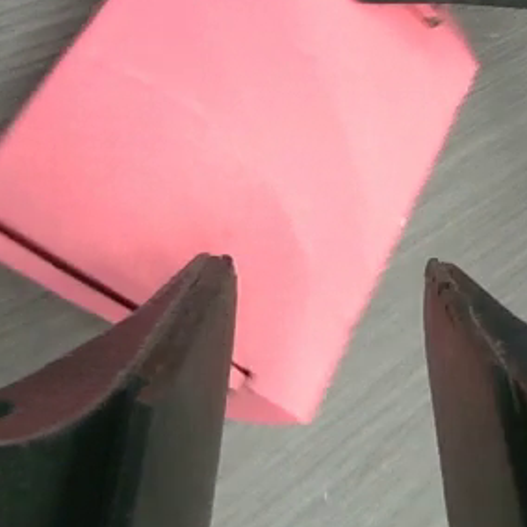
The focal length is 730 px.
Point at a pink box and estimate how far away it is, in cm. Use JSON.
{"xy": [257, 115], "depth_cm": 18.9}
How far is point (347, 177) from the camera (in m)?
0.20
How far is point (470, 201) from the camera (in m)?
0.26
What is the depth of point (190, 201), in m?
0.18
